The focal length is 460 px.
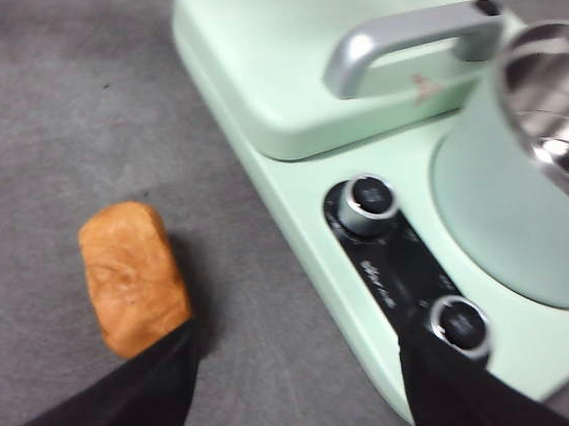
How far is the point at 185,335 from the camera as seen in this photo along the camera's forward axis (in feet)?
0.356

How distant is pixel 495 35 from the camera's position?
1.018ft

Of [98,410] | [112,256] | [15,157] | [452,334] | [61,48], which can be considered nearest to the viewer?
[98,410]

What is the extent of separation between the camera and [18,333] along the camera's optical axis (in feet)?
0.885

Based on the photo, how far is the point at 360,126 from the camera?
0.983ft

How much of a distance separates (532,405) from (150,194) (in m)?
0.295

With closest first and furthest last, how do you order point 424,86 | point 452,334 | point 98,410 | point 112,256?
point 98,410, point 452,334, point 112,256, point 424,86

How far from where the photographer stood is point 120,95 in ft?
1.240

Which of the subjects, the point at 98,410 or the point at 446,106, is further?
the point at 446,106

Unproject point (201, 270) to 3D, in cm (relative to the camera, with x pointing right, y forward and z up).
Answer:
(-5.6, 30.9, -3.8)

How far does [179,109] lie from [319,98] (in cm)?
14.5

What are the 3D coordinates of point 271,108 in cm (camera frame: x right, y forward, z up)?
(-0.8, 27.7, 6.2)

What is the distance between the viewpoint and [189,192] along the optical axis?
339 mm

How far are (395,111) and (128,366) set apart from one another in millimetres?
257

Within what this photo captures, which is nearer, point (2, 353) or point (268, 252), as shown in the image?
point (2, 353)

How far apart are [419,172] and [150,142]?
0.658ft

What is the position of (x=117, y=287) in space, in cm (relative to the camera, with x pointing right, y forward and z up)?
(-8.9, 24.8, -4.0)

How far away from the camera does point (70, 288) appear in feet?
0.948

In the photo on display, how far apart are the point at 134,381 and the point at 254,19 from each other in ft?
0.916

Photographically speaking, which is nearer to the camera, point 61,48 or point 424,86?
point 424,86

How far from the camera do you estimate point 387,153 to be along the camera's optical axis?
314 mm

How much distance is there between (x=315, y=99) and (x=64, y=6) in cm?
27.9

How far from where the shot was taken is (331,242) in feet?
0.886
